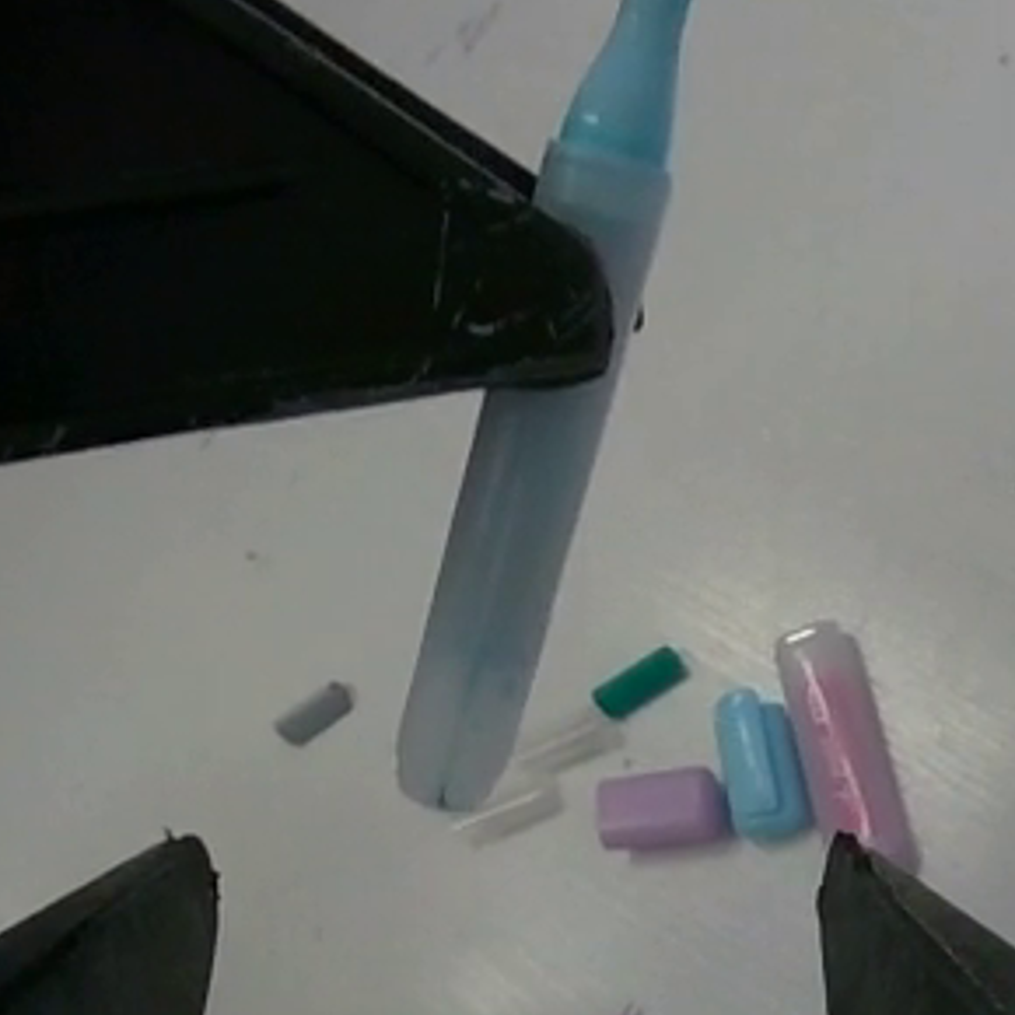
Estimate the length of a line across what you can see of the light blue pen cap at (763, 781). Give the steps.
Actual size ≈ 4.8 cm
Endpoints: (745, 691), (775, 839)
Size in the image = √((775 - 745)² + (839 - 691)²) = 151 px
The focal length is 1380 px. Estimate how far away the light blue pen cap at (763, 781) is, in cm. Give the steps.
Distance from the camera = focal length · actual size / size in the image = 1380 · 4.8 / 151 = 43.9 cm
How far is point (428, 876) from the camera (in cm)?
50.4
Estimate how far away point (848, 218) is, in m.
0.479
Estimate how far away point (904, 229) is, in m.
0.467
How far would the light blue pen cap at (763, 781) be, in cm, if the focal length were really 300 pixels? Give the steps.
Distance from the camera = focal length · actual size / size in the image = 300 · 4.8 / 151 = 9.5 cm
